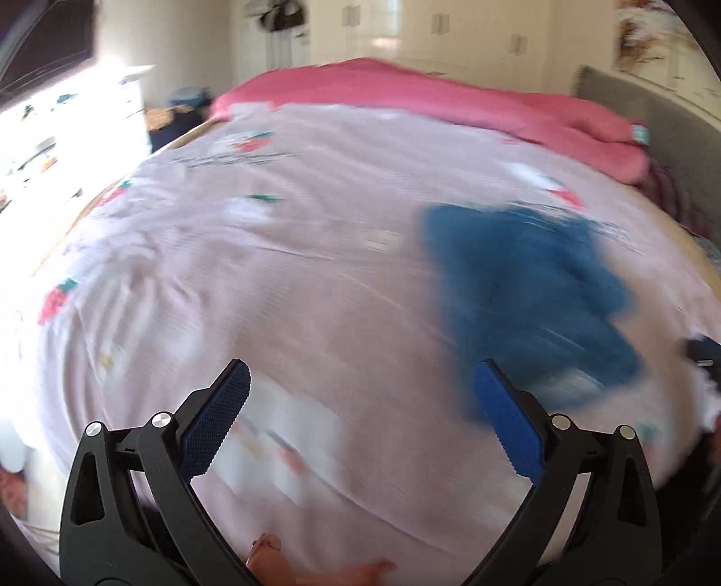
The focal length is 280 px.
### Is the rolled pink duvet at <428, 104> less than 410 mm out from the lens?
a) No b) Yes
a

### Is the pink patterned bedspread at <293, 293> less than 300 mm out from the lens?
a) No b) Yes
b

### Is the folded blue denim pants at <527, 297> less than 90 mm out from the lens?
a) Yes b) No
b

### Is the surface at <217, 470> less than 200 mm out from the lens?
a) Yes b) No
a

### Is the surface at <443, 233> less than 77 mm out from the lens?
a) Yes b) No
b

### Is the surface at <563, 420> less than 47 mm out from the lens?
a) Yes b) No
b

